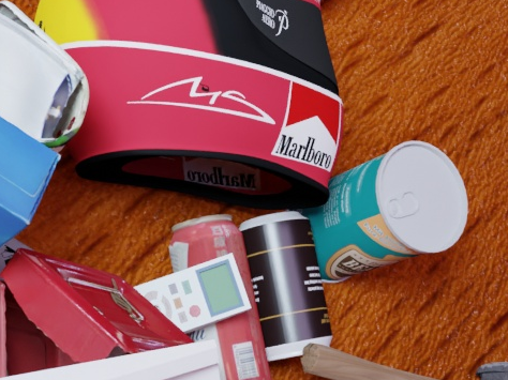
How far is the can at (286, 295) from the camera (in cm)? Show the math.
Endpoints: (271, 213), (301, 354)
Physical size ≈ 13.2 cm
Apparent size = √((301 - 271)² + (354 - 213)²) = 144 px
Focal length ≈ 980 px
Distance from the camera = focal length × physical size / apparent size = 980 × 13.2 / 144 = 89.8 cm
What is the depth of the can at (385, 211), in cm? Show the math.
Endpoints: (311, 229), (464, 184)
Physical size ≈ 14.8 cm
Apparent size = √((464 - 311)² + (229 - 184)²) = 159 px
Distance from the camera = focal length × physical size / apparent size = 980 × 14.8 / 159 = 91.2 cm
